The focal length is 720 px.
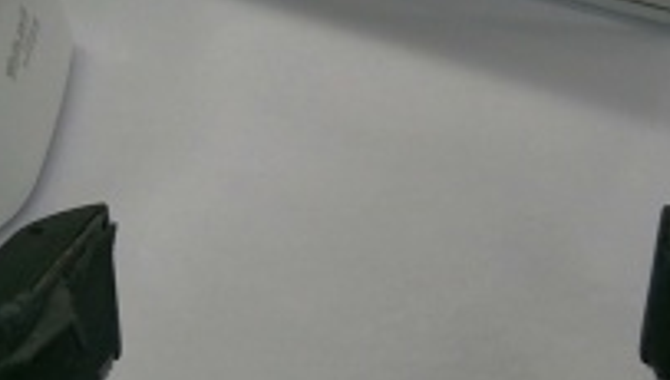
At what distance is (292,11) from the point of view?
260 millimetres

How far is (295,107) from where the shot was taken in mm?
232

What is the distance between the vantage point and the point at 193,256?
7.92 inches

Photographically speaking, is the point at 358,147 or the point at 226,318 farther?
the point at 358,147

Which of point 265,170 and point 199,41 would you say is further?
point 199,41

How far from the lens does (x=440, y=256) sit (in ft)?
0.63

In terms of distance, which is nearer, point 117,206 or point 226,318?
point 226,318

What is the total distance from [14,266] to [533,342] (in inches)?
5.18

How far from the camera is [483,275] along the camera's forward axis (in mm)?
188

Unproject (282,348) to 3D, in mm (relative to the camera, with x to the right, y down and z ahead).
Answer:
(-13, 40, 181)

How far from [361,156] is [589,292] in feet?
0.25

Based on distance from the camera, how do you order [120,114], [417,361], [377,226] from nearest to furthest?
1. [417,361]
2. [377,226]
3. [120,114]

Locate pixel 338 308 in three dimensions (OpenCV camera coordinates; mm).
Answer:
(1, 31, 187)

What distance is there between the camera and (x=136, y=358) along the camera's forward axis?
0.602 ft

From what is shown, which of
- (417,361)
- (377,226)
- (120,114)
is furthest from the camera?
(120,114)

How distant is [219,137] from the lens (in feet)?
0.74

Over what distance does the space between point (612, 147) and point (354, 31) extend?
94 millimetres

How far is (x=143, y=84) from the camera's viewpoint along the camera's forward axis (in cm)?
24.5

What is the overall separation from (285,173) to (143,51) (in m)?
0.08

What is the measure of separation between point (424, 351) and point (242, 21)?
142mm

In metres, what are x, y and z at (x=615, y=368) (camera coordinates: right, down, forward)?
(0.066, 0.042, 0.170)

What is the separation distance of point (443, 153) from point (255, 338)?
78 mm

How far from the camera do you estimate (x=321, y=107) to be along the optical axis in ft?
0.76
